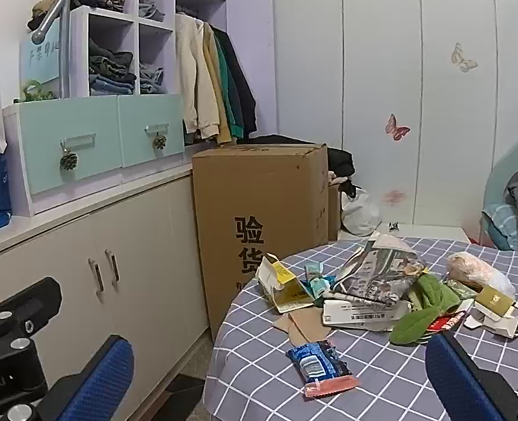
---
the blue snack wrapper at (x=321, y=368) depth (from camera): 12.8 inches
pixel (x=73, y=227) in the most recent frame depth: 32.2 inches
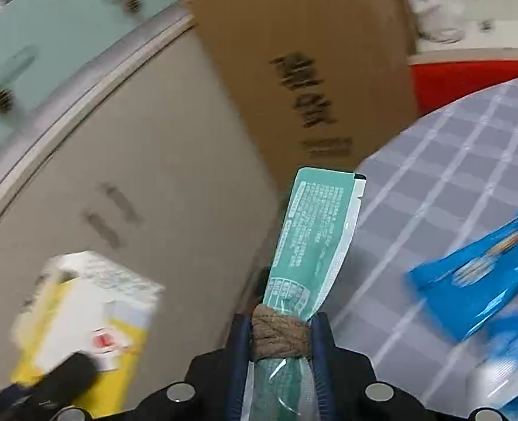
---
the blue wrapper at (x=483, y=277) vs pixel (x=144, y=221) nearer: The blue wrapper at (x=483, y=277)
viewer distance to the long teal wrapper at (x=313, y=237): 5.4 inches
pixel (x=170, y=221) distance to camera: 32.7 inches
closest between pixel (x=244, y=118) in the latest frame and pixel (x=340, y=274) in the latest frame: Pixel (x=340, y=274) in the latest frame
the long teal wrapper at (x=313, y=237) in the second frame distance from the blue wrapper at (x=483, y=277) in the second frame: 3.9 inches
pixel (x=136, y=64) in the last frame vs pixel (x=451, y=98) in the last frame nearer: Pixel (x=136, y=64) in the last frame
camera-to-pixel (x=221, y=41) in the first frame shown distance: 60.0 inches
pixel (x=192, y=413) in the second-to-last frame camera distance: 43.3 inches
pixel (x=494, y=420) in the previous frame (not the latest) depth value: 2.4 inches
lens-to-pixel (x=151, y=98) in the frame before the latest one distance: 47.5 inches
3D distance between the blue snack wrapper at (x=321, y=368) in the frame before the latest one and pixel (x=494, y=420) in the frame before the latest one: 11.2 inches
